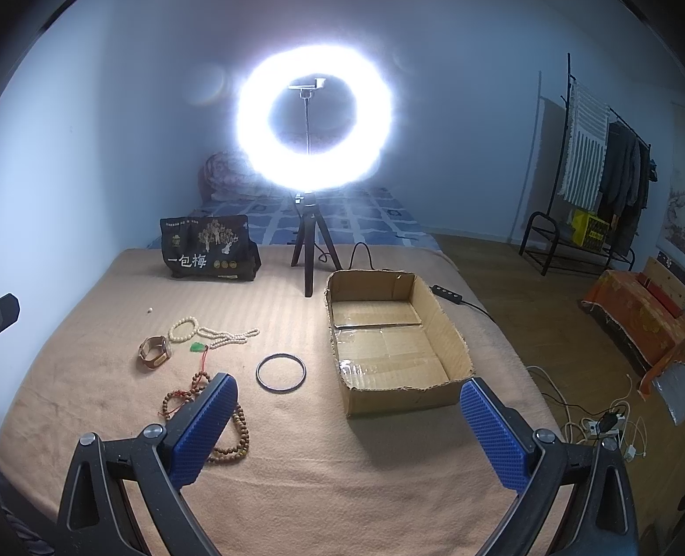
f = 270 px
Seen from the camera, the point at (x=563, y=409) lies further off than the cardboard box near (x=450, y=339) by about 228 millimeters.
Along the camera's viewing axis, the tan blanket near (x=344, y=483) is 224 millimeters out.
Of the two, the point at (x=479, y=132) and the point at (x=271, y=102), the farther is the point at (x=479, y=132).
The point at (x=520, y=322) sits 1043 millimeters from the camera.
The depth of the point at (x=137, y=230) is 713 millimeters.
